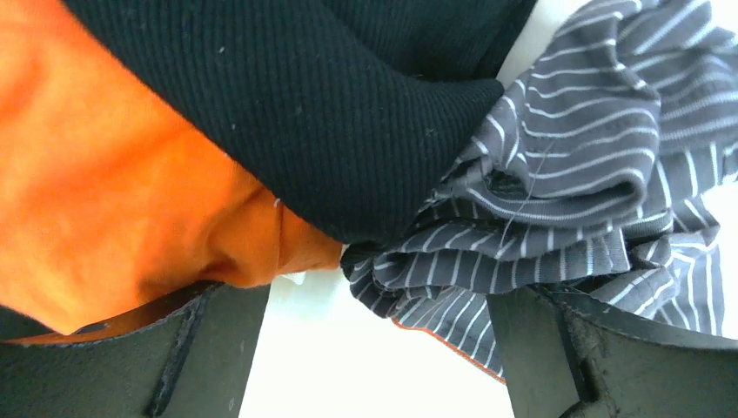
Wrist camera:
Which half of the photo, left or right, would you crop off to get rid of the grey striped underwear at pixel (x=565, y=204)?

right

Which image direction, right or left, takes a centred tool away from the grey striped underwear at pixel (x=565, y=204)?

left

